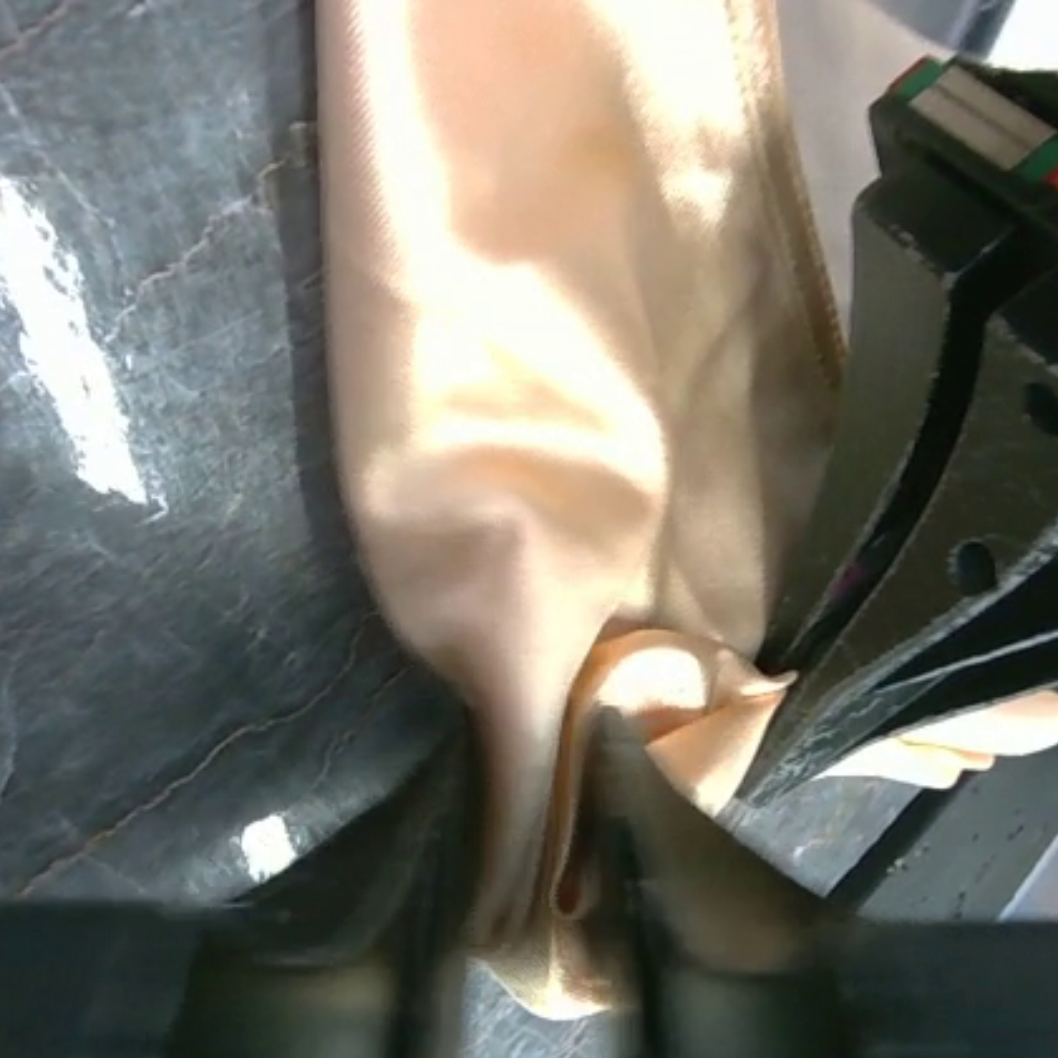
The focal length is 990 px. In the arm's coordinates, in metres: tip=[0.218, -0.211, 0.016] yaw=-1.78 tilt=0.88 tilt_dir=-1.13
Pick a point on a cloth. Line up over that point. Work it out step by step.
Cloth: pixel (585, 328)
Where the gripper would land: (535, 732)
Offset right in the picture: about 0.016 m
Offset up in the picture: about 0.058 m
Picture right, in the arm's axes = (cos(yaw), sin(yaw)) = (cos(-1.78), sin(-1.78)) = (-0.208, -0.978)
Picture up, in the arm's axes = (-sin(yaw), cos(yaw)) = (0.978, -0.208)
Move = offset right * picture right + offset up * picture up = 0.016 * (-0.208, -0.978) + 0.058 * (0.978, -0.208) = (0.053, -0.028) m
Target = tip + move = (0.218, -0.211) + (0.053, -0.028) = (0.271, -0.239) m
Distance to move = sqrt(0.053^2 + (-0.028)^2) = 0.060 m
Already lined up (within 0.02 m)? 0.060 >= 0.02, so no
